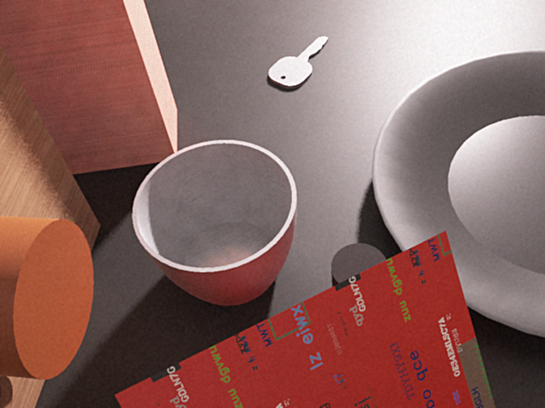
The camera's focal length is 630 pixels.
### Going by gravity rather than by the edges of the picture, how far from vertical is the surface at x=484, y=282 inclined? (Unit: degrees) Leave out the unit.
70

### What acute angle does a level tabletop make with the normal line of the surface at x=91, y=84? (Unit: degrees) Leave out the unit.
0

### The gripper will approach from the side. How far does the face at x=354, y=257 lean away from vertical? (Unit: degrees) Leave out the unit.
90

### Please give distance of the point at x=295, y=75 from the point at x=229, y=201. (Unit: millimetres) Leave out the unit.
122

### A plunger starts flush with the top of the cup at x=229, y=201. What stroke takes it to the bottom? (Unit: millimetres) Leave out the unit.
52

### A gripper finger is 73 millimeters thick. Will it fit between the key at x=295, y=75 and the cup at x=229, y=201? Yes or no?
yes

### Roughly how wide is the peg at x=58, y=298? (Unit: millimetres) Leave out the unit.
52

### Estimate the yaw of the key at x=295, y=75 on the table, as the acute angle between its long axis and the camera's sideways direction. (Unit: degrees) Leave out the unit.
52

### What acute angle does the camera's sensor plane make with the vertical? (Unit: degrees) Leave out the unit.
52

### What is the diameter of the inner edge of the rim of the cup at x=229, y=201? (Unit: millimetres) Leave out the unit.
74

